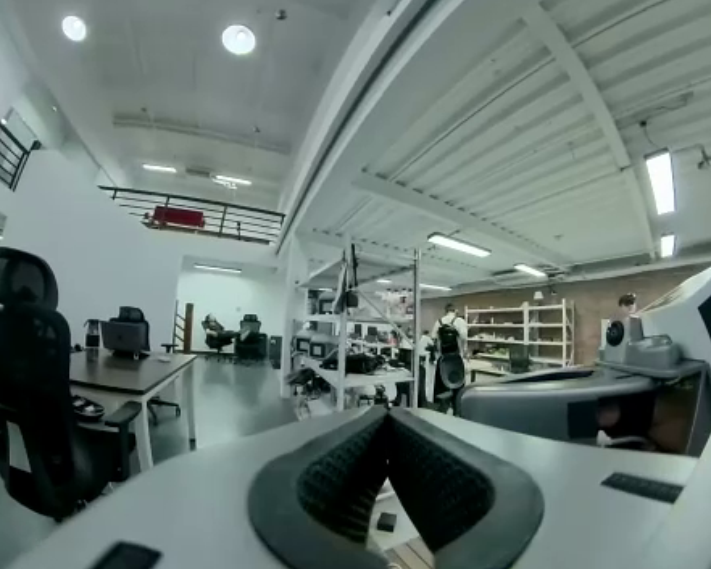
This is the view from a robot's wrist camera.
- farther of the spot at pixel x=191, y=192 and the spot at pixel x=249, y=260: spot at pixel x=191, y=192
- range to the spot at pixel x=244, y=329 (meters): 5.70
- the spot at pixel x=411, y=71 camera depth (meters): 1.06
